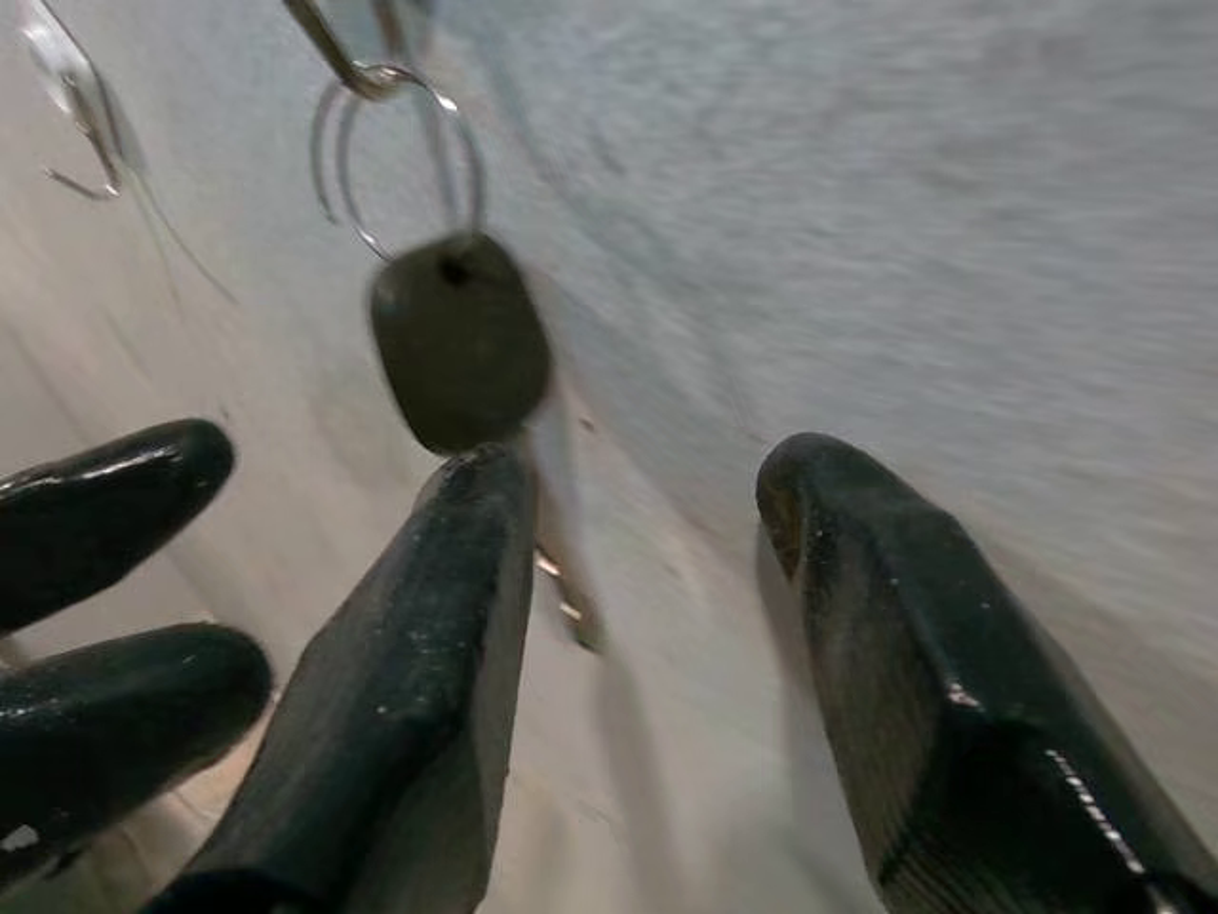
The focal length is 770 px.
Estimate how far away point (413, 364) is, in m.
0.121
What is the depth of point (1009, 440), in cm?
8.3
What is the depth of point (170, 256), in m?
0.280
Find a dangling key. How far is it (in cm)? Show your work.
Location: (463, 347)
Edges: (386, 368), (537, 317)
Size in pixels = √((537 − 386)² + (368 − 317)²) = 159 px
Physical size ≈ 2.6 cm
Depth = focal length × physical size ÷ size in pixels = 770 × 2.6 ÷ 159 = 12.6 cm
